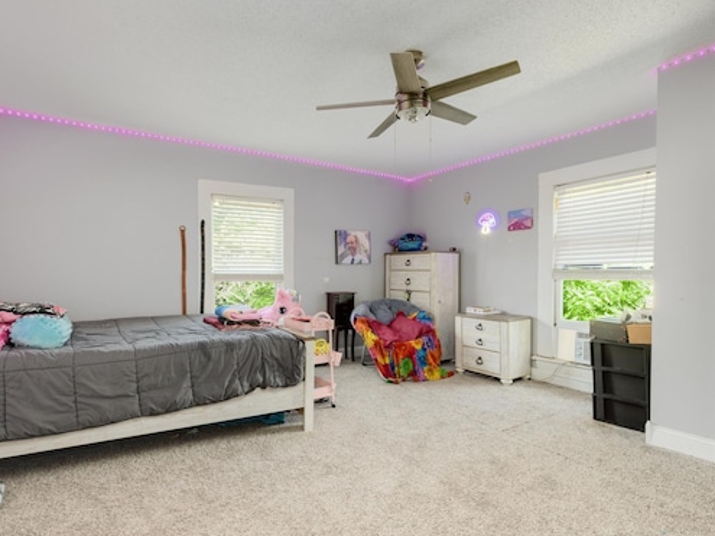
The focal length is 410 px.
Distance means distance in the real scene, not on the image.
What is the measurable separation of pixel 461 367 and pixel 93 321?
12.1 ft

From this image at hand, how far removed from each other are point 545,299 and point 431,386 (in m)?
1.47

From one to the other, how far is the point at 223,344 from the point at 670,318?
277cm

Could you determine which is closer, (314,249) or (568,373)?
(568,373)

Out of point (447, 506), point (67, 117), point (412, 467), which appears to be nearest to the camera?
point (447, 506)

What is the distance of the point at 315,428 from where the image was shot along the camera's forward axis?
282cm

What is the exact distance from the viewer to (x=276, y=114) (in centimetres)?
342

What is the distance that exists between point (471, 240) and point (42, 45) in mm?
4323

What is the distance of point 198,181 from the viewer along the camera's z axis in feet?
13.7

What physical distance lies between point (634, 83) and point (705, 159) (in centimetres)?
83

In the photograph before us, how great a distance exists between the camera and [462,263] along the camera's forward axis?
514cm

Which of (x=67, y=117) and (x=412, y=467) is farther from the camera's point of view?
(x=67, y=117)

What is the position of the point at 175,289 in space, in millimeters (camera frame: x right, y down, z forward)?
(-1857, 222, 4019)

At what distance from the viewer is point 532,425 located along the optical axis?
3.03 meters

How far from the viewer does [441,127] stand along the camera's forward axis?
3877 millimetres

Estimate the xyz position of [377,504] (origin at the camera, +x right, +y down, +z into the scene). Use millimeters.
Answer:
(87, 1099, 1892)

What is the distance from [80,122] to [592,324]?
4583 mm

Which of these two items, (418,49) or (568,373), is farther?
(568,373)

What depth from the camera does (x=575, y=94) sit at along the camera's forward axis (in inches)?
128

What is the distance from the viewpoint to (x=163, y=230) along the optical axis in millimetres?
3973

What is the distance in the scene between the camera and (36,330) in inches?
83.9

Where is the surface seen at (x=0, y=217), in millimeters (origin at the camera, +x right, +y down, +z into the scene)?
(-2994, -424, 3202)

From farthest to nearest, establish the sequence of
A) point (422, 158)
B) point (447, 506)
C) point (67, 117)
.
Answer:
point (422, 158) > point (67, 117) > point (447, 506)
